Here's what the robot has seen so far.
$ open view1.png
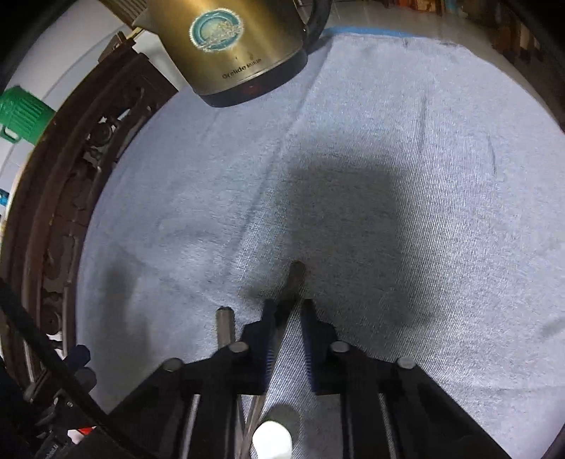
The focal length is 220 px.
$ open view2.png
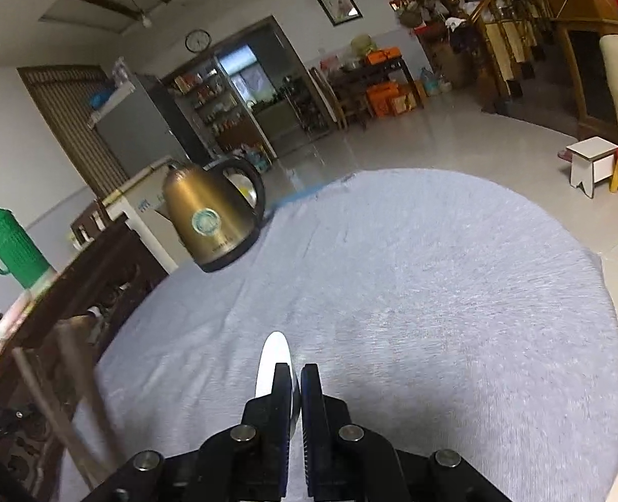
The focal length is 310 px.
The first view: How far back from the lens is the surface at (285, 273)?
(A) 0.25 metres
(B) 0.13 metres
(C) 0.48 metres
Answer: (B)
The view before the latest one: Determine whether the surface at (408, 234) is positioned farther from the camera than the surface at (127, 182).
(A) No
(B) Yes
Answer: (A)
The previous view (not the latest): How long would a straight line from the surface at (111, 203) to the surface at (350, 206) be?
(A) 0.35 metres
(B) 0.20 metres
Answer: (A)
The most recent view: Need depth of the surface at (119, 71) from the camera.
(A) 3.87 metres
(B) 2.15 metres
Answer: (B)
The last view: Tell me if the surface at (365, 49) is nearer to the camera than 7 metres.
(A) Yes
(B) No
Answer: (A)
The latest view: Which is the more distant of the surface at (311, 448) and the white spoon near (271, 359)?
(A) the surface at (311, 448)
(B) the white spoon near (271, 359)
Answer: (B)
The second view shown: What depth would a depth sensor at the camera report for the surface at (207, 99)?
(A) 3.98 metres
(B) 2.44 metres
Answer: (A)
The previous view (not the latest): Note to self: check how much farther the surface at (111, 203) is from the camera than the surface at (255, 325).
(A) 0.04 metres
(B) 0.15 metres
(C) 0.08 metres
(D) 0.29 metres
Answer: (B)
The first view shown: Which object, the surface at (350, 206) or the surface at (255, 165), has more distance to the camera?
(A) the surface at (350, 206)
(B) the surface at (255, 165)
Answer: (B)
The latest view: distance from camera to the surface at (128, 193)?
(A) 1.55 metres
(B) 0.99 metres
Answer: (A)
